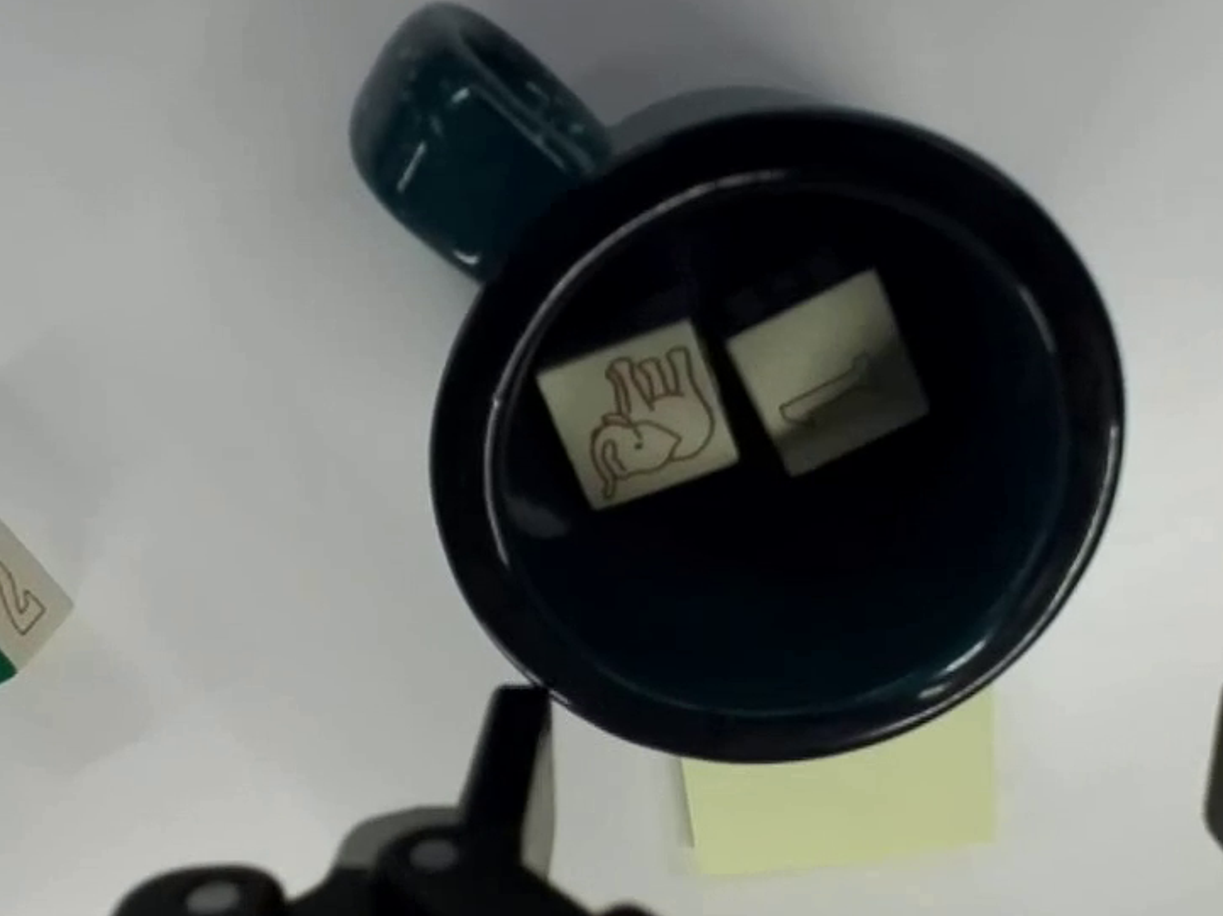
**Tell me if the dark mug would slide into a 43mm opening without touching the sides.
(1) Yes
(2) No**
2

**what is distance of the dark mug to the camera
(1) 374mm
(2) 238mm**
2

